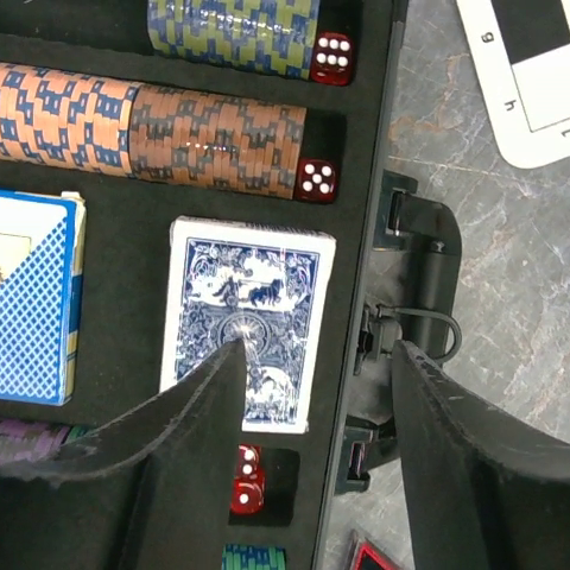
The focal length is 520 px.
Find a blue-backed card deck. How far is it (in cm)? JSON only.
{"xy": [248, 267], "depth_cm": 22.2}
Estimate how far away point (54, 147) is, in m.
0.20
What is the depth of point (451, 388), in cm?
10.4
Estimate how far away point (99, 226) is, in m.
0.22
